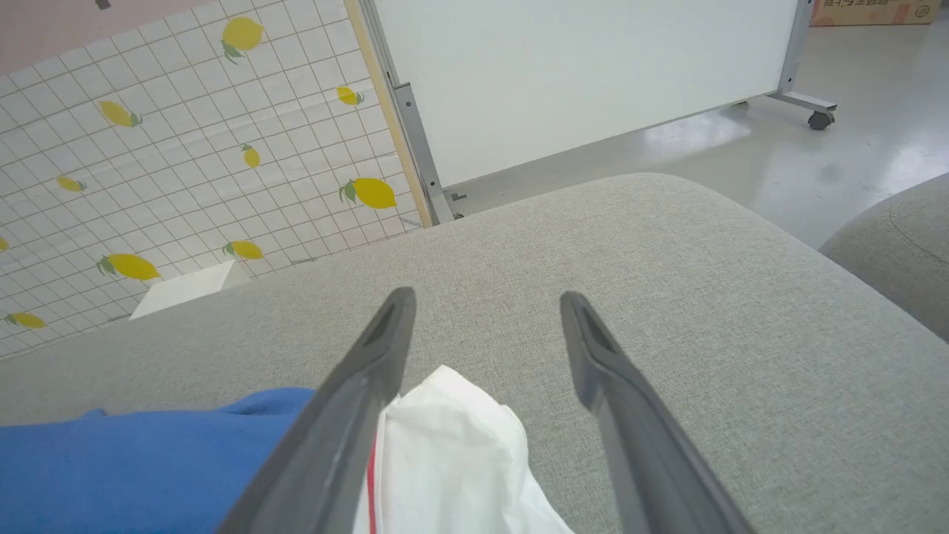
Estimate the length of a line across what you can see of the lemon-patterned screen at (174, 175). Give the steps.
Actual size ≈ 49.2 cm
Endpoints: (130, 29), (203, 267)
Apparent size = √((203 − 130)² + (267 − 29)²) = 249 px
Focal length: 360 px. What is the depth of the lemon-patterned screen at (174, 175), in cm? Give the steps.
Depth = focal length × actual size / apparent size = 360 × 49.2 / 249 = 71.1 cm
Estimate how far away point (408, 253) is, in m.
0.353
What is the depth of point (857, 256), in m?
0.347
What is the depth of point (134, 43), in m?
0.589
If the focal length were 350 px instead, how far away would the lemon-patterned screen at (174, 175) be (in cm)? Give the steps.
Depth = focal length × actual size / apparent size = 350 × 49.2 / 249 = 69.2 cm
